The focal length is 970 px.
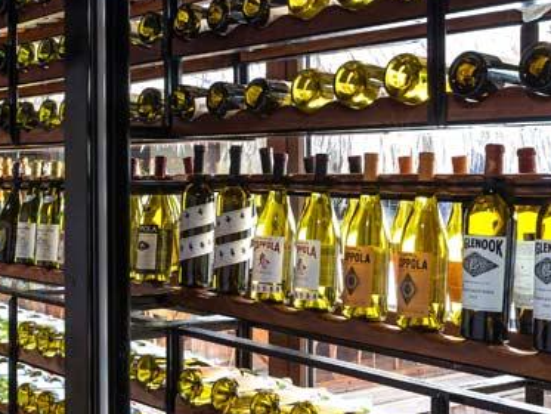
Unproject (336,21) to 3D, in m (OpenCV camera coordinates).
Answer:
(0.11, -0.35, 1.83)

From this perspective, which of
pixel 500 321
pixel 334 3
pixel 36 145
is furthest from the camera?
pixel 36 145

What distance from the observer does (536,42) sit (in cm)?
164

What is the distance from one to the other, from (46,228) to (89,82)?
77 centimetres

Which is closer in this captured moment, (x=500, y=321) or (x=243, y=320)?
(x=500, y=321)

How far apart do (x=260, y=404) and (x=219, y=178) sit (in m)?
0.52

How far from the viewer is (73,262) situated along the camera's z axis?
2319mm

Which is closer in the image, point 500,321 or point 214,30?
point 500,321

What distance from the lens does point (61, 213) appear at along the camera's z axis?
324 centimetres

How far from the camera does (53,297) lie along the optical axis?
2.86m

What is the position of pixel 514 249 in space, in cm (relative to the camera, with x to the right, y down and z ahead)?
(39, 7, 160)

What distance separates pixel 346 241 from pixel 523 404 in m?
0.69

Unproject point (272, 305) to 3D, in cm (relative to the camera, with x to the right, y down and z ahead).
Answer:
(-1, 20, 202)

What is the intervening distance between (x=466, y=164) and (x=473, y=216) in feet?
0.34

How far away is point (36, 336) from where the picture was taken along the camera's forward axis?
308 cm

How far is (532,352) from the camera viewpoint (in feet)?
4.96

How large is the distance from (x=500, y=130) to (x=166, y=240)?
3.78ft

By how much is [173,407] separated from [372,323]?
73 cm

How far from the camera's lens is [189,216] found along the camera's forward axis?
2317 mm

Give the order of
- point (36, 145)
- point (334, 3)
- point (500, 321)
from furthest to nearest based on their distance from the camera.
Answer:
point (36, 145), point (334, 3), point (500, 321)

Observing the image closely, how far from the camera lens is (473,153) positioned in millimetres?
1864

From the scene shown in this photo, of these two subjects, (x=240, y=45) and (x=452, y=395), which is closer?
(x=452, y=395)

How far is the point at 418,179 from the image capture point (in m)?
1.77
